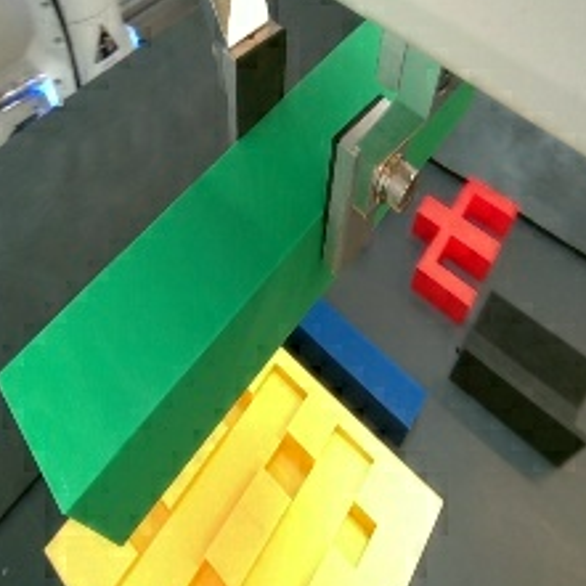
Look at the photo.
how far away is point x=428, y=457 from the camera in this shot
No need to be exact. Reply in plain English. That's 42 cm.
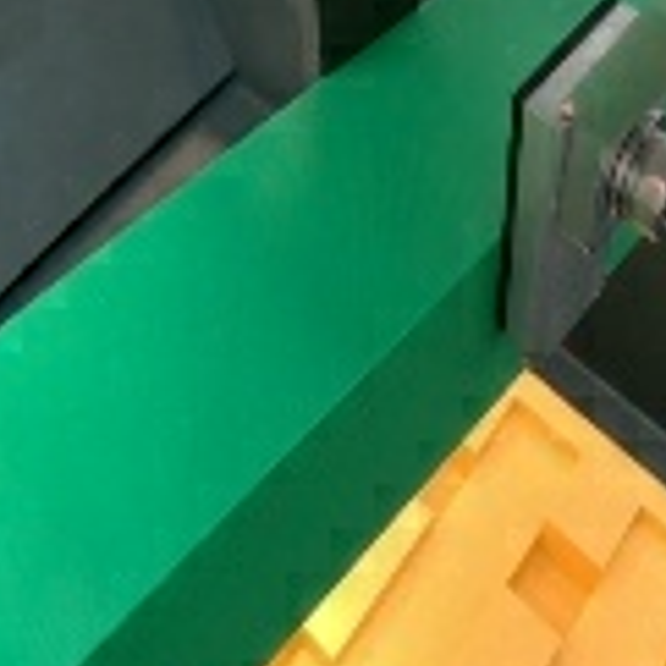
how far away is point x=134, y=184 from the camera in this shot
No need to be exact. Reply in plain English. That's 58 cm.
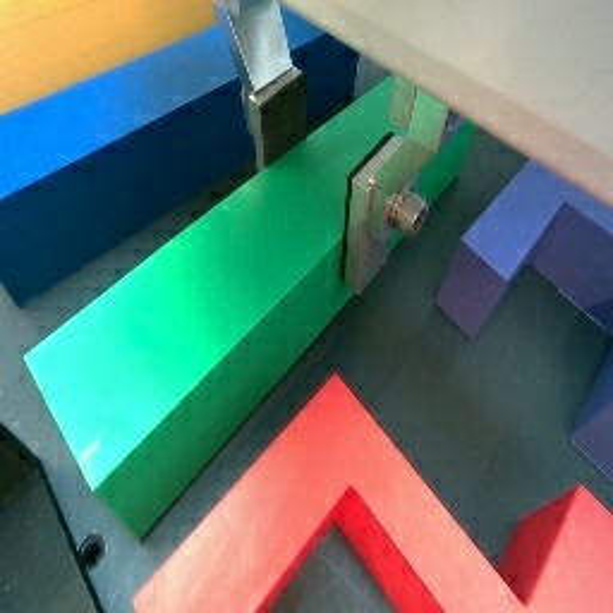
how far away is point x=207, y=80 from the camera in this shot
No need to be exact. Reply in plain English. That's 16 cm.
